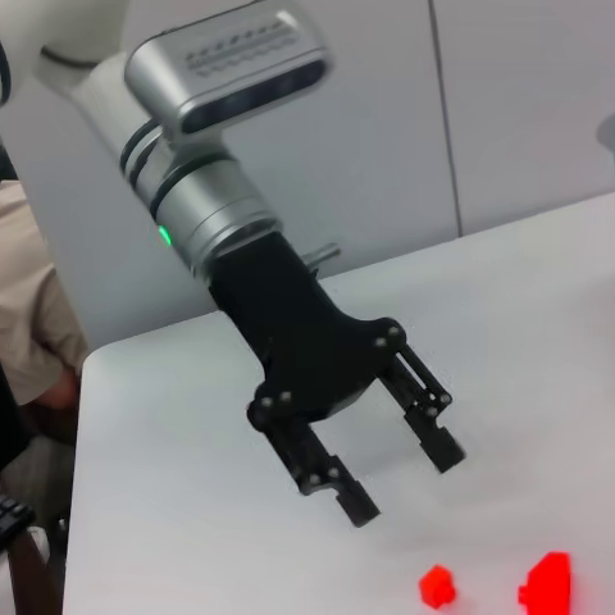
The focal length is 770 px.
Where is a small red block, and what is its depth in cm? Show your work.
Position in the image: (437, 590)
Edges: (421, 591), (452, 582)
Span in pixels = √((452 - 421)² + (591 - 582)²) = 32 px
Actual span ≈ 1.6 cm
Distance = focal length · actual span / span in pixels = 770 · 1.6 / 32 = 38.5 cm
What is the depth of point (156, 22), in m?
0.629
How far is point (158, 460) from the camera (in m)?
0.565
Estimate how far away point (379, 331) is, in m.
0.394
